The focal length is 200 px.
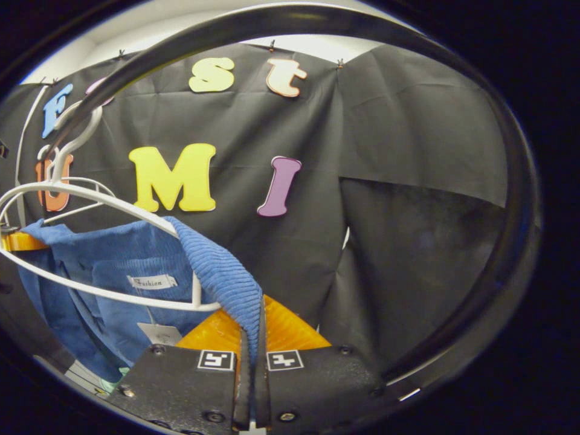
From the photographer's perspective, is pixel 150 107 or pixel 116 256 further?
pixel 150 107

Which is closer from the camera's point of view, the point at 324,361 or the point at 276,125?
the point at 324,361

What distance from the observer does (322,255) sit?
897 millimetres

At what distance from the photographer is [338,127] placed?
29.70 inches

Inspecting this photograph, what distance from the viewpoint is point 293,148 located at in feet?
2.396

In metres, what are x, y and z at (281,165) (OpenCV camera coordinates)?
(-0.027, -0.231, 0.740)

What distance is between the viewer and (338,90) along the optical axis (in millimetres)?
709

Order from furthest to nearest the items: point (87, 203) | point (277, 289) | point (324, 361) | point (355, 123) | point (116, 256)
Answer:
point (277, 289) → point (355, 123) → point (87, 203) → point (116, 256) → point (324, 361)

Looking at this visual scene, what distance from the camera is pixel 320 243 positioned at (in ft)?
2.883

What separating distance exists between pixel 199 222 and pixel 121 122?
1.882 feet

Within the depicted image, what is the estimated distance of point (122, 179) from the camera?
0.505m

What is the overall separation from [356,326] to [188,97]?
1260mm

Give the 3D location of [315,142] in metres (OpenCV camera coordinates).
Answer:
(0.119, -0.359, 0.771)

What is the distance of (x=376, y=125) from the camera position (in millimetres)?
567

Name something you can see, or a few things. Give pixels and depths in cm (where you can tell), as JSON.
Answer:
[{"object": "white hanger", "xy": [97, 196]}, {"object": "rail", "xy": [519, 196]}, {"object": "blue garment", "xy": [131, 266], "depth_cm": 14.1}]

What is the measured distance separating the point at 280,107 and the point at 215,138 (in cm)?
29.1

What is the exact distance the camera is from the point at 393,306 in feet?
1.780

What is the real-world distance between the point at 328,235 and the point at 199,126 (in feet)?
2.458
